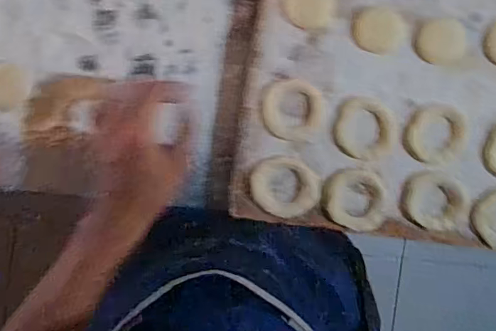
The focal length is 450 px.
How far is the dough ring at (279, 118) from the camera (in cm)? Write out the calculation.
Opposite edges: (260, 109), (323, 109)
Actual span ≈ 6.8 cm
Span in the image = 323 − 260 = 63 px
Depth = focal length × actual span ÷ span in the image = 450 × 6.8 ÷ 63 = 48.6 cm
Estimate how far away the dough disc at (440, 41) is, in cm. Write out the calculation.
Opposite edges: (414, 42), (467, 42)
Actual span ≈ 5.8 cm
Span in the image = 467 − 414 = 53 px
Depth = focal length × actual span ÷ span in the image = 450 × 5.8 ÷ 53 = 49.2 cm
